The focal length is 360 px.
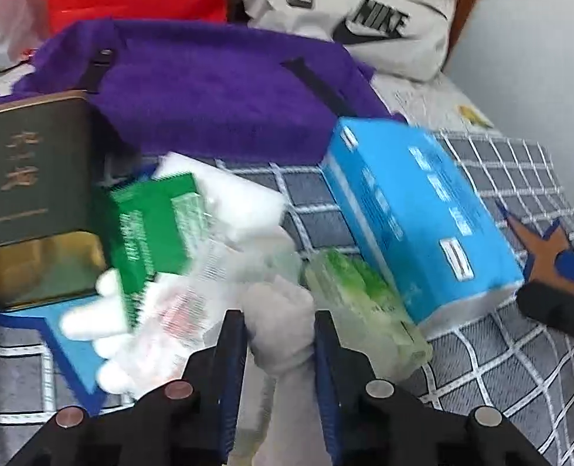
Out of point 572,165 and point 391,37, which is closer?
point 391,37

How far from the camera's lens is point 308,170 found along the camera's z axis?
11.51 inches

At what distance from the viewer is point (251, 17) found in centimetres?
42.6

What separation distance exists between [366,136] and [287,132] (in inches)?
2.37

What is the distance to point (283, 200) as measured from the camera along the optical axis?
221 mm

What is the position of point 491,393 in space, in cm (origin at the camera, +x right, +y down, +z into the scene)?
(14.2, 11.1, 20.2)

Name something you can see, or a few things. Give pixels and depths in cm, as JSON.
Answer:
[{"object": "crumpled white plastic bag", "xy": [282, 338], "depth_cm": 10.8}]

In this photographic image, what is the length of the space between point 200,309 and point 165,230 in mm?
50

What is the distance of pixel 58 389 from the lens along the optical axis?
144 mm

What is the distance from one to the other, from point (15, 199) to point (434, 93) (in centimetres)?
55.0

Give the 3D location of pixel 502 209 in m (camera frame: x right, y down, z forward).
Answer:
(0.236, -0.025, 0.342)

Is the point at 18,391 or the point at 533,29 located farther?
the point at 533,29

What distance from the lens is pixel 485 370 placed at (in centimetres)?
21.2

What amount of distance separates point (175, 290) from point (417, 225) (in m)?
0.138

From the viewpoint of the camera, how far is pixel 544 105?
51.0 cm

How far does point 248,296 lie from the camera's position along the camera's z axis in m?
0.117

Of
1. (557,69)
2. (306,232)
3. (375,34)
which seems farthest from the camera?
(557,69)

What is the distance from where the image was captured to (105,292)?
0.164 meters
